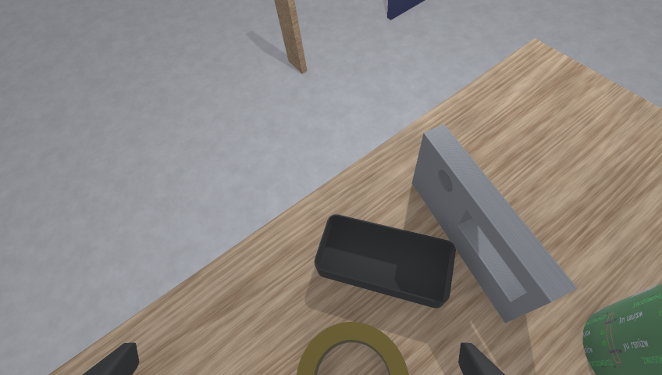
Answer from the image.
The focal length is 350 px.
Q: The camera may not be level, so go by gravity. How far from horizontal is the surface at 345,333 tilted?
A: 0 deg
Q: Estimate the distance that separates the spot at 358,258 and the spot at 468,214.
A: 5 in
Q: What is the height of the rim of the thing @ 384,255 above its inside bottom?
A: 1 in
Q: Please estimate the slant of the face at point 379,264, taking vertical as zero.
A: 90 deg
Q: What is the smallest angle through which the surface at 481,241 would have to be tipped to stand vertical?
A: 90 deg
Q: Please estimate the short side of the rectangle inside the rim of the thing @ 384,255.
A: 3 in
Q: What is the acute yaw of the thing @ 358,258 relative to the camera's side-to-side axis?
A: 17 deg
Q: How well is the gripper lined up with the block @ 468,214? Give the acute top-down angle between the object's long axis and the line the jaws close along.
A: 66 deg
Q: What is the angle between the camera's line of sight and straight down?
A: 30 deg
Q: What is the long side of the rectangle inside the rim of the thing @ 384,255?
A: 6 in
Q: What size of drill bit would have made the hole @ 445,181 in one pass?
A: 1 in
